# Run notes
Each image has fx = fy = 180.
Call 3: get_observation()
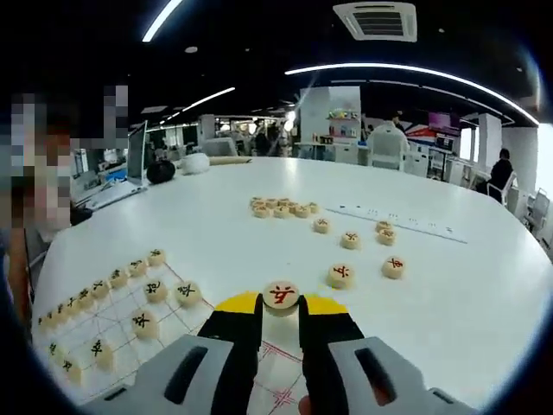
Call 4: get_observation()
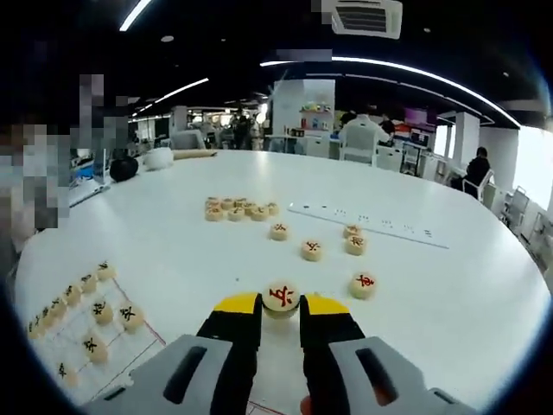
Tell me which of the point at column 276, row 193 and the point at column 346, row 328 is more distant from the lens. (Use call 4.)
The point at column 276, row 193.

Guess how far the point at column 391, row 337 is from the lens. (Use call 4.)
0.10 metres.

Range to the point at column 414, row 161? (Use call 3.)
2.13 metres.

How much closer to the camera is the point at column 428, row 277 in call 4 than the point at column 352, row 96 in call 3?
3.13 metres.

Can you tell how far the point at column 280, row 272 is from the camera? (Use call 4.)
0.18 metres.

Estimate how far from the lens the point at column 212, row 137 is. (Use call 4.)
4.57 metres.

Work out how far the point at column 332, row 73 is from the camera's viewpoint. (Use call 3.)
3.82 metres.

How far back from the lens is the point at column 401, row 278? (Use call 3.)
0.16 metres.

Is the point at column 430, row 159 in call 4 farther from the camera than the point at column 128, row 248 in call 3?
Yes.

